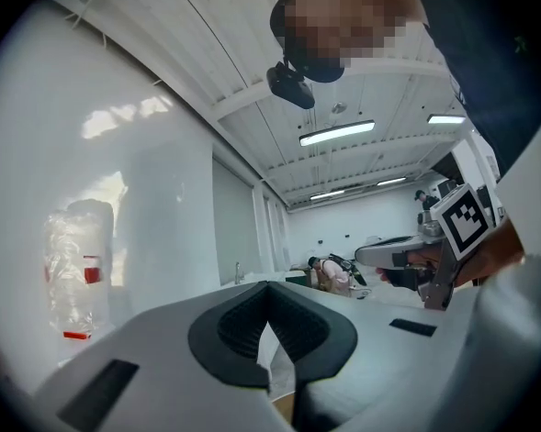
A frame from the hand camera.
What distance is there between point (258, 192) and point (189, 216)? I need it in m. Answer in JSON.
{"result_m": 2.15}
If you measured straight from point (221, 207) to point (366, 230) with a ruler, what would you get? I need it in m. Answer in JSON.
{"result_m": 4.65}
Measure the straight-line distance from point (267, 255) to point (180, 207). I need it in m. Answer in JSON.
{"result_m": 2.12}
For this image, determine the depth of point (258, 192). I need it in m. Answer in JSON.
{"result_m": 3.12}
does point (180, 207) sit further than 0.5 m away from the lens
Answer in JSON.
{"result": true}
